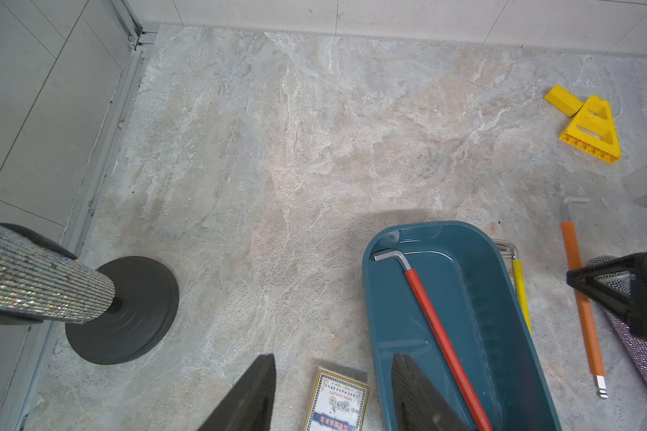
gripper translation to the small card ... right 0.1 inches, down 7.0 inches and forward 3.4 inches
